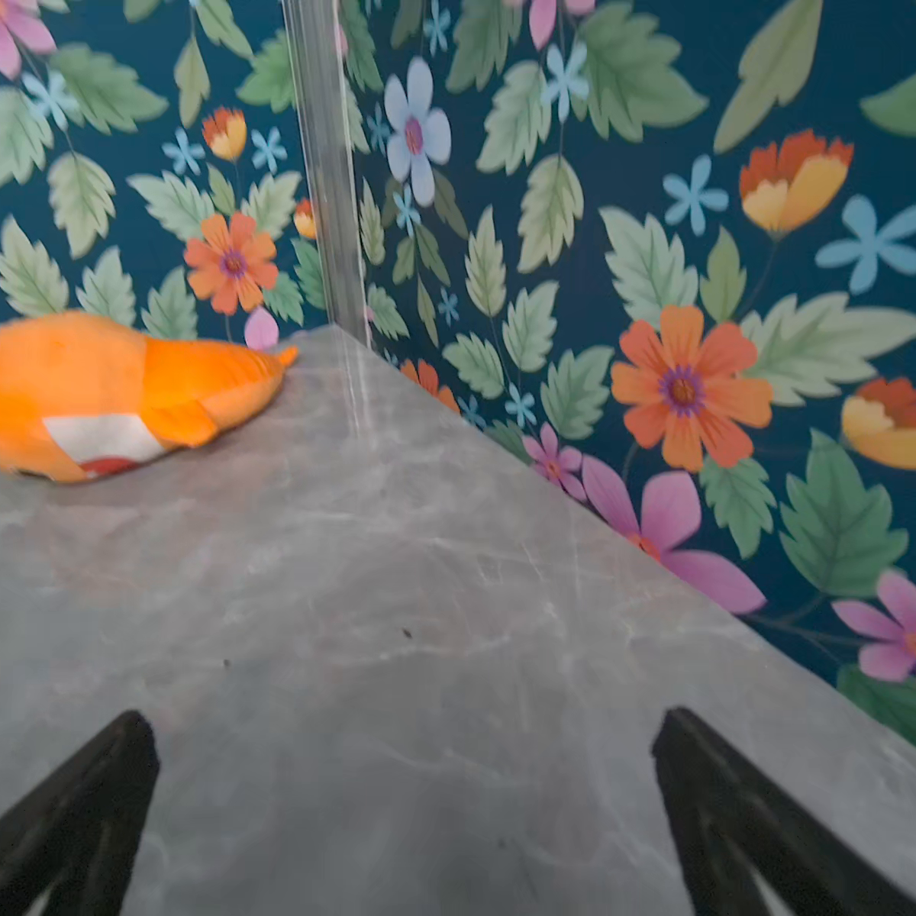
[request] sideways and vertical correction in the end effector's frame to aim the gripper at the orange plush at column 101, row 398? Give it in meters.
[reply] left by 0.174, down by 0.025
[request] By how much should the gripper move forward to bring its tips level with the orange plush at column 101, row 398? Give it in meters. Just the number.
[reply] 0.223
